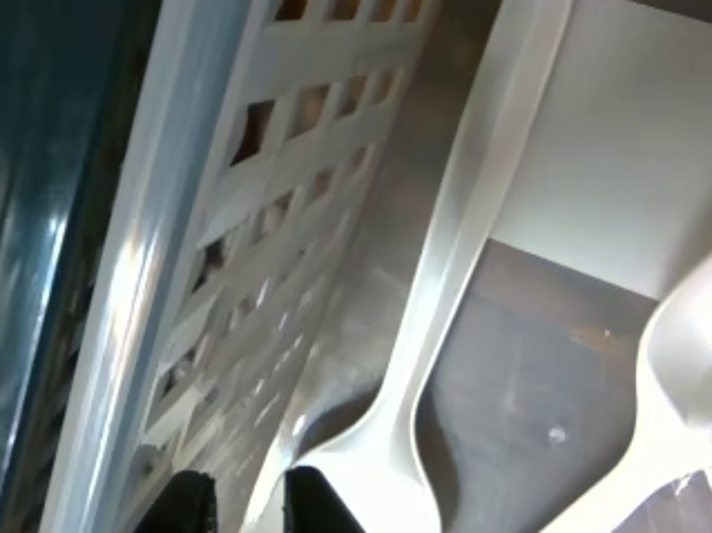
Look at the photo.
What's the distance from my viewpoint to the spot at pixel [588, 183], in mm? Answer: Approximately 138 millimeters.
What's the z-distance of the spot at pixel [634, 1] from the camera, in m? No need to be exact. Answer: That's 0.13 meters.
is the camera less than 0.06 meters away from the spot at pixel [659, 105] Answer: Nope
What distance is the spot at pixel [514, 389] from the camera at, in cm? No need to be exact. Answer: 15 centimeters from the camera.
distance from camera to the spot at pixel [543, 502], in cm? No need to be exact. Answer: About 16 centimeters from the camera.
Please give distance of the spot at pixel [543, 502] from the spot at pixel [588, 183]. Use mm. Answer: Estimated: 67 millimeters.
